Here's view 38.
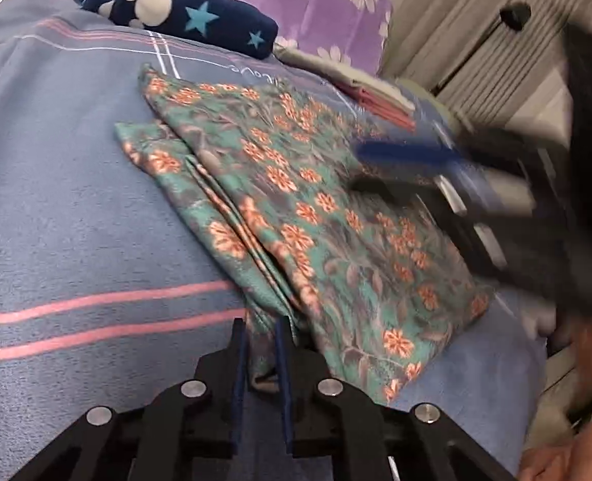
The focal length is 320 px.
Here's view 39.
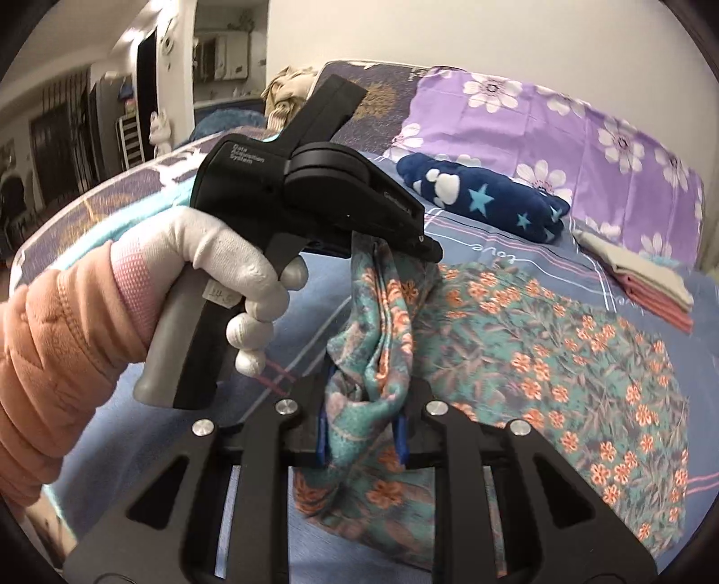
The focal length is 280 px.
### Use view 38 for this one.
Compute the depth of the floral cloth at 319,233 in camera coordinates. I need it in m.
Around 0.167 meters

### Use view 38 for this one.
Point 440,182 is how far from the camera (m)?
Around 0.110 meters

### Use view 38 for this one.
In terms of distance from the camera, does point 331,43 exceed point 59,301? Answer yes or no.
Yes

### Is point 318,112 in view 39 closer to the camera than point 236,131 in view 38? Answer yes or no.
Yes

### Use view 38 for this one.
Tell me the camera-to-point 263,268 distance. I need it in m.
Around 0.135 meters

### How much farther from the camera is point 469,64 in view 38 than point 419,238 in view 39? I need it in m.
1.086 meters

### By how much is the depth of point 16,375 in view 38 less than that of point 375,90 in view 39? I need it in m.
0.939 meters

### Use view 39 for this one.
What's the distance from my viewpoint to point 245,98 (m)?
Around 2.632 meters

